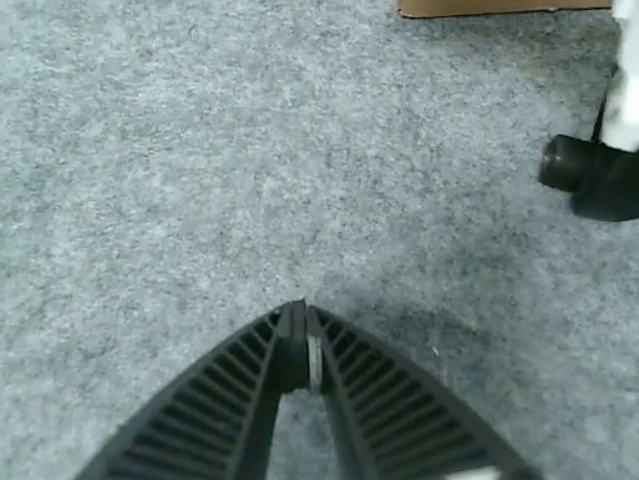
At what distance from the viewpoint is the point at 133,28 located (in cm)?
22.8

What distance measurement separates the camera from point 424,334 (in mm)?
176

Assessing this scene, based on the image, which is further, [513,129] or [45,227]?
[513,129]

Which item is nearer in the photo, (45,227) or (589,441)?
(589,441)

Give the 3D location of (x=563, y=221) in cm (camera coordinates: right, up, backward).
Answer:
(8.6, 0.7, -19.5)

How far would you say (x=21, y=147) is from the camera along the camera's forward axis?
0.662 ft

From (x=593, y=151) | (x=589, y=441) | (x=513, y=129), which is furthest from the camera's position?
(x=513, y=129)

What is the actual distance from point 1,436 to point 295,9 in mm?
186

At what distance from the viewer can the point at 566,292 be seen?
184mm

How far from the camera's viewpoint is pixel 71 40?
22.4cm

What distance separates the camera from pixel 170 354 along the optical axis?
6.77 inches

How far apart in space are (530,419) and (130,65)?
189mm

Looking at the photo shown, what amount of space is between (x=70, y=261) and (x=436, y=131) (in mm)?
135

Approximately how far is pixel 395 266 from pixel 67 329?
10.3cm

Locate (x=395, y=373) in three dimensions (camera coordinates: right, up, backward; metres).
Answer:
(0.014, -0.024, -0.103)

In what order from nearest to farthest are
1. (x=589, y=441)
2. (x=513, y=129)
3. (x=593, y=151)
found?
(x=589, y=441)
(x=593, y=151)
(x=513, y=129)

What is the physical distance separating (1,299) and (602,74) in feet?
0.77

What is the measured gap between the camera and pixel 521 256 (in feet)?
0.62

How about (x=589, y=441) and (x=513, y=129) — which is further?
(x=513, y=129)

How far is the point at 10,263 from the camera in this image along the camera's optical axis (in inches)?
7.21

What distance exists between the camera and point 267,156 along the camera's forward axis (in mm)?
203

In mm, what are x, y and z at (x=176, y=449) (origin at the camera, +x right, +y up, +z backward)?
(-22, -32, -88)

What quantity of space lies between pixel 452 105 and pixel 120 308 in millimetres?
141
